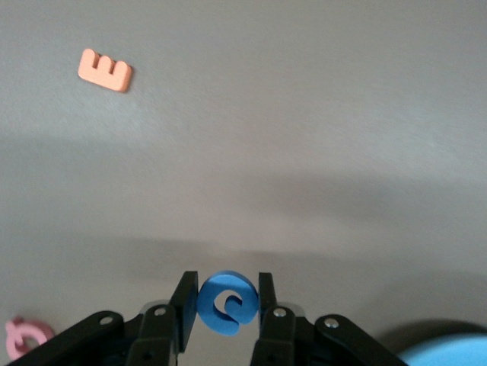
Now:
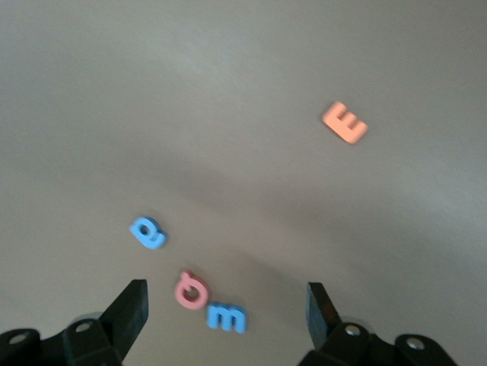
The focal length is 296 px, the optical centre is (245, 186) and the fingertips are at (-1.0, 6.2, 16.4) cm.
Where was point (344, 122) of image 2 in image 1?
[102, 69]
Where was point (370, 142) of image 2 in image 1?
[143, 84]
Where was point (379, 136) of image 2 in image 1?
[150, 73]
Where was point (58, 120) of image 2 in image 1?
out of view
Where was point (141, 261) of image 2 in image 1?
out of view
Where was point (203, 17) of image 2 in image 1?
out of view
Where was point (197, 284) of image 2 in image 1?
[28, 328]
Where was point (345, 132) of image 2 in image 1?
[108, 79]
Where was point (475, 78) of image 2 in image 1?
out of view
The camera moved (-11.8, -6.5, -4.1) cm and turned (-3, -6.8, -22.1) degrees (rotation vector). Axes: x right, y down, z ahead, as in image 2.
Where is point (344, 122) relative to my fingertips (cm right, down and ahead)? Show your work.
Same point in image 1: (102, 69)
Lens distortion: small
Corrected for the turn = (102, 69) rotated by (3, 6.8, 22.1) degrees = (195, 18)
Disparity in x = 195 − 344 = -149 px
Pixels from centre = 195 − 245 = -50 px
Depth = (focal length × move right − pixels from centre × move ahead) ÷ disparity = (296 × (-11.8) − (-50) × (-4.1)) ÷ (-149) = (-3492.8 − 205) ÷ (-149) = -3697.8 ÷ (-149) = 24.8 cm
Right of the camera = (x − centre x) × depth ÷ focal length = (344 − 245) × 24.8 ÷ 296 = 8.3 cm
Down from the camera = (y − centre y) × depth ÷ focal length = (122 − 186) × 24.8 ÷ 296 = -5.4 cm
Offset = (right, down, depth) − fingertips = (8.3, -5.4, 24.8) − (-1.0, 6.2, 16.4) = (9.3, -11.6, 8.4) cm
Is that point where the fingertips would close? no
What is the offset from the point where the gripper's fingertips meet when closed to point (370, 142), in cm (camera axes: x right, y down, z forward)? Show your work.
Same point in image 1: (143, 84)
Lens distortion: small
Corrected for the turn = (143, 84) rotated by (3, 6.8, 22.1) degrees = (226, 45)
Disparity in x = 226 − 370 = -144 px
Pixels from centre = 226 − 245 = -19 px
Depth = (focal length × move right − pixels from centre × move ahead) ÷ disparity = (296 × (-11.8) − (-19) × (-4.1)) ÷ (-144) = (-3492.8 − 77.9) ÷ (-144) = -3570.7 ÷ (-144) = 24.8 cm
Right of the camera = (x − centre x) × depth ÷ focal length = (370 − 245) × 24.8 ÷ 296 = 10.5 cm
Down from the camera = (y − centre y) × depth ÷ focal length = (142 − 186) × 24.8 ÷ 296 = -3.7 cm
Offset = (right, down, depth) − fingertips = (10.5, -3.7, 24.8) − (-1.0, 6.2, 16.4) = (11.5, -9.9, 8.4) cm
Is that point where the fingertips would close? no
